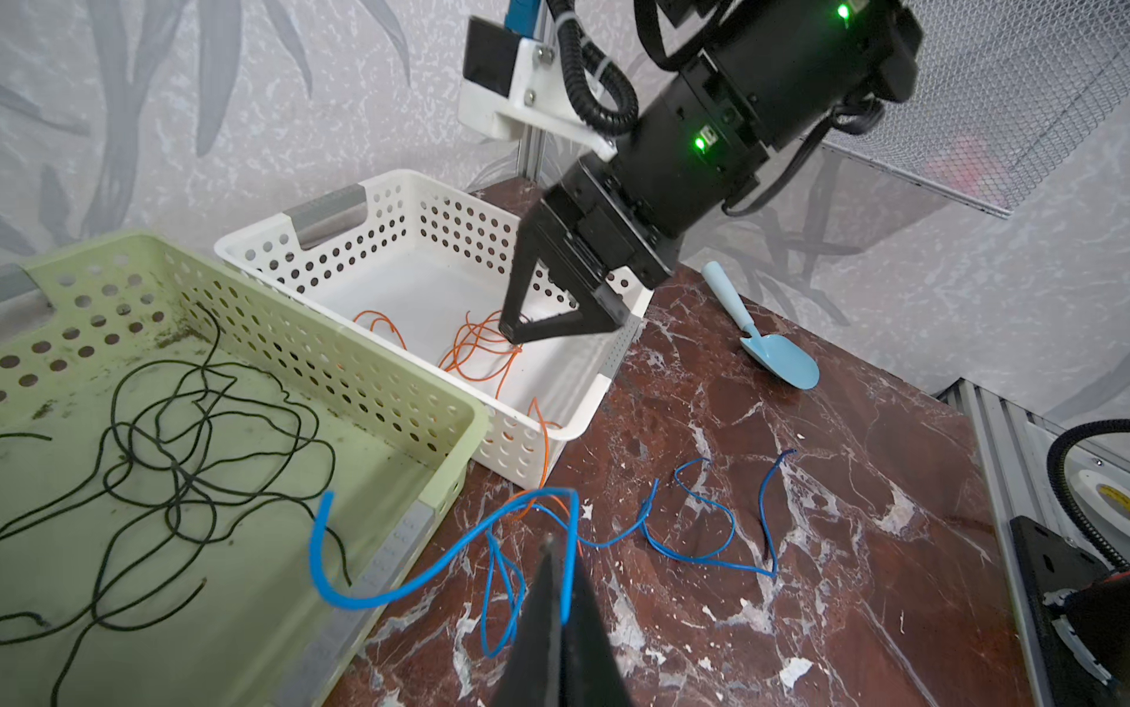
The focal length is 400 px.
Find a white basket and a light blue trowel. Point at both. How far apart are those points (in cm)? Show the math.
White basket: at (421, 266), depth ~ 44.8 cm
Light blue trowel: at (778, 354), depth ~ 46.9 cm
Gap across the image ~ 42.6 cm
Depth gap = 46.9 - 44.8 = 2.1 cm
Total distance = sqrt(gap across the image**2 + depth gap**2) = sqrt(42.6**2 + 2.1**2) = 42.7 cm
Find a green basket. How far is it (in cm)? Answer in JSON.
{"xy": [256, 644], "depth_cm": 20.5}
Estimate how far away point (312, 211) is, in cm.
34.3
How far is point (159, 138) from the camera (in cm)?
33.1
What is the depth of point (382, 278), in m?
0.417
